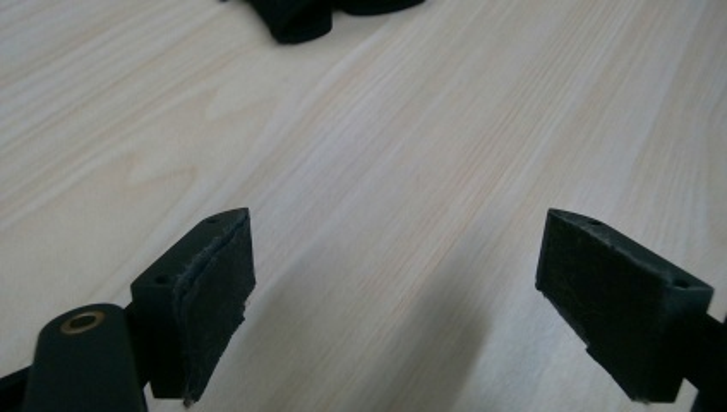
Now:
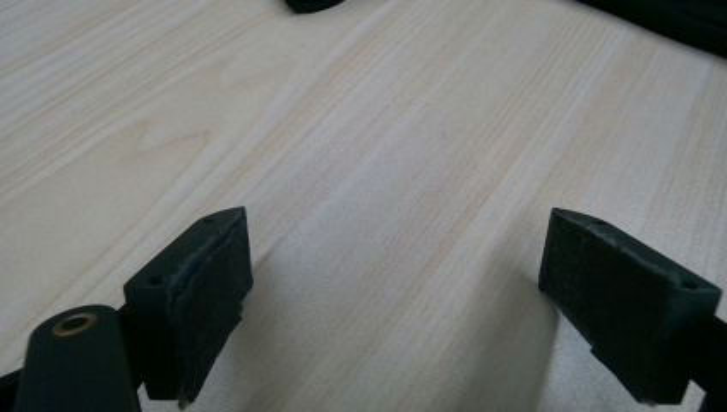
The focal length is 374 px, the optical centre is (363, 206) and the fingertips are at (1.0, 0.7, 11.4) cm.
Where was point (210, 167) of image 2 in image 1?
[197, 205]
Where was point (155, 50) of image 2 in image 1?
[139, 78]
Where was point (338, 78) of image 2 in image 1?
[321, 115]
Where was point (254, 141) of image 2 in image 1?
[240, 179]
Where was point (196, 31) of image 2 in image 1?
[180, 59]
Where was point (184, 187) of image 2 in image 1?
[172, 225]
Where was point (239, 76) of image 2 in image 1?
[224, 110]
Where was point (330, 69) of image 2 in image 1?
[313, 106]
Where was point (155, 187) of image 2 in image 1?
[143, 225]
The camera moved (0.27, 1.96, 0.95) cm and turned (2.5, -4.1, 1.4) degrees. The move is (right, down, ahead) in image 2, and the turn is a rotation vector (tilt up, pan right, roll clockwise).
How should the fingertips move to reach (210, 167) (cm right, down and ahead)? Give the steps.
Match in image 1: (197, 205)
Lens distortion: small
Without the rotation = (197, 205) rotated by (-2.5, 4.1, -1.4) degrees = (228, 225)
Shift in y = 225 − 167 = 58 px
Pixels from centre = 225 − 206 = 19 px
Depth = (focal length × move down − pixels from centre × move ahead) ÷ shift = (374 × 1.96 − 19 × 0.95) ÷ 58 = (733.04 − 18.05) ÷ 58 = 714.99 ÷ 58 = 12.3 cm
Right of the camera = (x − centre x) × depth ÷ focal length = (210 − 363) × 12.3 ÷ 374 = -5.0 cm
Down from the camera = (y − centre y) × depth ÷ focal length = (167 − 206) × 12.3 ÷ 374 = -1.3 cm
Offset = (right, down, depth) − fingertips = (-5.0, -1.3, 12.3) − (1.0, 0.7, 11.4) = (-6.0, -2.0, 0.9) cm
Between the fingers? no
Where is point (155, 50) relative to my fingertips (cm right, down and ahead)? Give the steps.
Match in image 1: (139, 78)
Lens distortion: small
Without the rotation = (139, 78) rotated by (-2.5, 4.1, -1.4) degrees = (174, 105)
Shift in y = 105 − 50 = 55 px
Pixels from centre = 105 − 206 = -101 px
Depth = (focal length × move down − pixels from centre × move ahead) ÷ shift = (374 × 1.96 − (-101) × 0.95) ÷ 55 = (733.04 − (-95.95)) ÷ 55 = 828.99 ÷ 55 = 15.1 cm
Right of the camera = (x − centre x) × depth ÷ focal length = (155 − 363) × 15.1 ÷ 374 = -8.4 cm
Down from the camera = (y − centre y) × depth ÷ focal length = (50 − 206) × 15.1 ÷ 374 = -6.3 cm
Offset = (right, down, depth) − fingertips = (-8.4, -6.3, 15.1) − (1.0, 0.7, 11.4) = (-9.4, -7.0, 3.7) cm
Between the fingers? no
